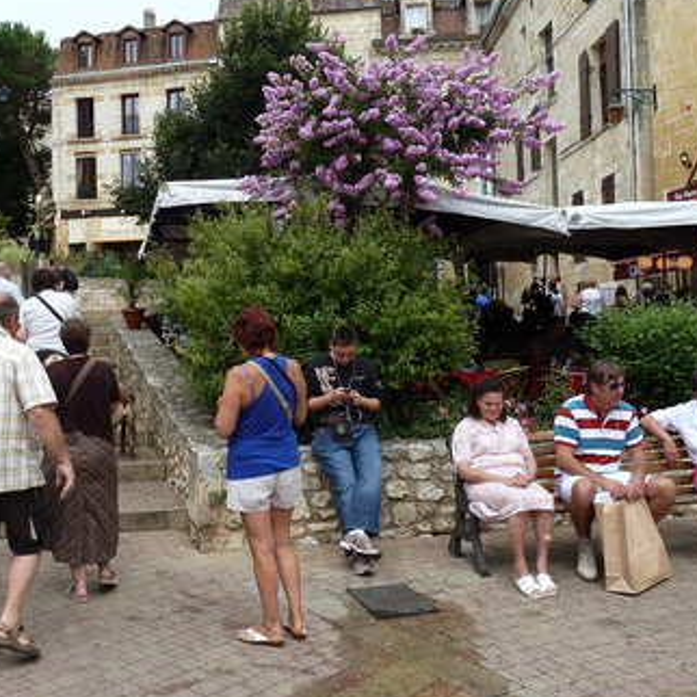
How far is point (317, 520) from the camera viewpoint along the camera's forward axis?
635cm

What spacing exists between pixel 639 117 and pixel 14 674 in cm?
1500

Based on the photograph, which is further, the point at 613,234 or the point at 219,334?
the point at 613,234

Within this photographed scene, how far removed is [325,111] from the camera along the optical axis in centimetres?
857

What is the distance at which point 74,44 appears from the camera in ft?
127

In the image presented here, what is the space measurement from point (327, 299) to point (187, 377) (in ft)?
4.44

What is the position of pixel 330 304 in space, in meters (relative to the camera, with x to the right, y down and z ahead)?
(-0.15, -0.34, 6.88)

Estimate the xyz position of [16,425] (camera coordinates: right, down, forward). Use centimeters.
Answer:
(-154, 36, 407)

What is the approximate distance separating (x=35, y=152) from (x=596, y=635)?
40622 mm

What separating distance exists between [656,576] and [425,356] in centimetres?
223

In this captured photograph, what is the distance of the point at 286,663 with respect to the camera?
4283 millimetres

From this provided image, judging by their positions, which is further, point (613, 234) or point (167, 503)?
point (613, 234)

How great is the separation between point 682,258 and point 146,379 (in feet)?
31.1

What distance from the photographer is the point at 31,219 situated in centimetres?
3910

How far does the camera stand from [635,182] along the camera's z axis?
16.5 m

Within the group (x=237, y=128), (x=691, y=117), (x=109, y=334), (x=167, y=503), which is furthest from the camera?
(x=237, y=128)

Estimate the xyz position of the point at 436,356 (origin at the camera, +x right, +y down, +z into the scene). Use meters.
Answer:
(0.65, 0.05, 6.98)

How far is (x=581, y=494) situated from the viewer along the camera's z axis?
574cm

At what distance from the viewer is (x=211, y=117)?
21650 mm

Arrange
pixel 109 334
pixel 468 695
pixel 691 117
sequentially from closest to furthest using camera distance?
pixel 468 695 → pixel 109 334 → pixel 691 117

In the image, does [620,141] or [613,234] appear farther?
[620,141]

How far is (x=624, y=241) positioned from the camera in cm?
1079

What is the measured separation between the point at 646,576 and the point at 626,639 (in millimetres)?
810
